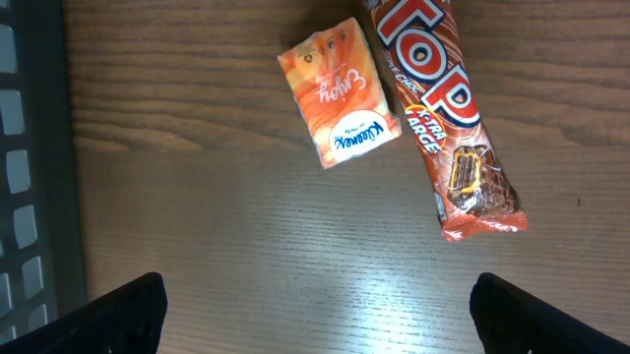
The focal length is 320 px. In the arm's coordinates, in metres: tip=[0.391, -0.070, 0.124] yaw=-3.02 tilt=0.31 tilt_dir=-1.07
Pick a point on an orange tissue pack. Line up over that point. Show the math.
Orange tissue pack: pixel (329, 68)
Spot straight below the gripper: (337, 194)
Offset right in the picture ≈ -0.005 m
Offset up in the picture ≈ 0.081 m
Picture right, in the arm's axes = (cos(yaw), sin(yaw)) = (cos(-3.02), sin(-3.02)) = (-0.993, -0.121)
Picture up, in the arm's axes = (-sin(yaw), cos(yaw)) = (0.121, -0.993)
Move = offset right × picture right + offset up × picture up = -0.005 × (-0.993, -0.121) + 0.081 × (0.121, -0.993) = (0.015, -0.080) m
Target = tip + move = (0.391, -0.070) + (0.015, -0.080) = (0.406, -0.150) m
Length of the move = √(0.015² + (-0.080)²) = 0.081 m
Lined up before moving (within 0.02 m)? 0.081 ≥ 0.02, so no
